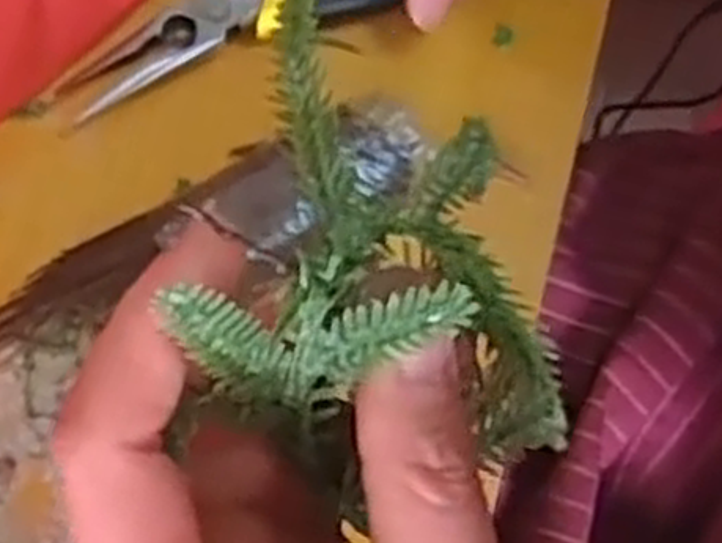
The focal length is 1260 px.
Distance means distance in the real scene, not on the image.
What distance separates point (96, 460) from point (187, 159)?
241 mm

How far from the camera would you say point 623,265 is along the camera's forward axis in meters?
0.449

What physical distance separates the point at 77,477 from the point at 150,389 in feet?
0.053

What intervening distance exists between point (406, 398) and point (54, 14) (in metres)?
0.244

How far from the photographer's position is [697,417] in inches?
17.80

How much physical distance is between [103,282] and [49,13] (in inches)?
3.47

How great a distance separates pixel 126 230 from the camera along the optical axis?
390mm

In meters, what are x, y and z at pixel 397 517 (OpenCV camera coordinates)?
(0.005, 0.038, 0.196)

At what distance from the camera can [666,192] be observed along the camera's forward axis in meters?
0.461

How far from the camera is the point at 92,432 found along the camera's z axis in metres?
0.180

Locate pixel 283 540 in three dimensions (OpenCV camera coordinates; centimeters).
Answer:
(-1.4, 4.7, 22.2)

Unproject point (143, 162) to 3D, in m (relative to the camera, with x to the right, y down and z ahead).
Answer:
(-0.071, -0.036, 0.407)

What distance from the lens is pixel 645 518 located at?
0.451m

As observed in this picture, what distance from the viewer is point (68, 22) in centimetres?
39.8

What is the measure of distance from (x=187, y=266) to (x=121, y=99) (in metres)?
0.232

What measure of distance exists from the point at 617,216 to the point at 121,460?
307 mm

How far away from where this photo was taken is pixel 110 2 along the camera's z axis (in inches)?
15.96

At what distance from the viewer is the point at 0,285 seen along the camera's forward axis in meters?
0.389
